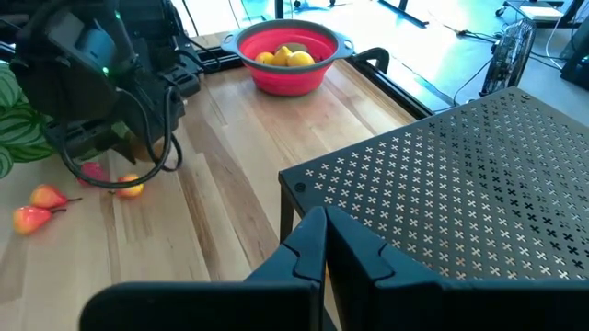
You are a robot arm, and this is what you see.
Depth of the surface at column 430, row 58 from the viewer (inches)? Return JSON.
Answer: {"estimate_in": 102.7}
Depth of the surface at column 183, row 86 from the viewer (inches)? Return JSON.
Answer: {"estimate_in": 15.9}
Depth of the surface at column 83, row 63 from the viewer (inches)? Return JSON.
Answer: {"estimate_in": 9.1}
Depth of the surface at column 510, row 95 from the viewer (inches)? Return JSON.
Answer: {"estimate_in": 13.8}
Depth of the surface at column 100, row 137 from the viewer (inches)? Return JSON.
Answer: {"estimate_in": 13.3}
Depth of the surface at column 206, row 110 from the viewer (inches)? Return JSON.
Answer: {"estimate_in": 21.4}
